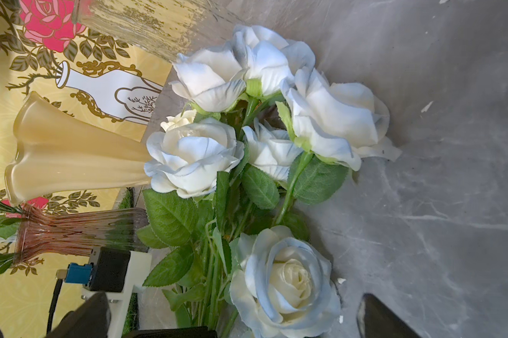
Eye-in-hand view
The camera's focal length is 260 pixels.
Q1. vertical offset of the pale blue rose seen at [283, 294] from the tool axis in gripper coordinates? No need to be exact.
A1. down by 3 in

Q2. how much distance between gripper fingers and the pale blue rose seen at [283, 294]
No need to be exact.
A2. 4 in

